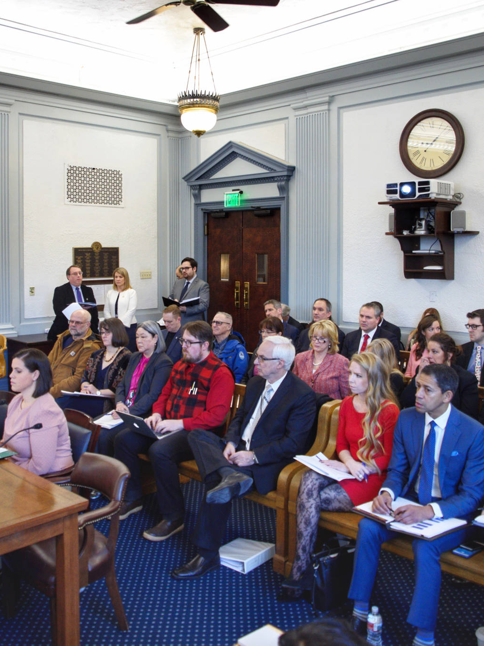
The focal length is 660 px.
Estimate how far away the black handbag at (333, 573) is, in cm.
323.4
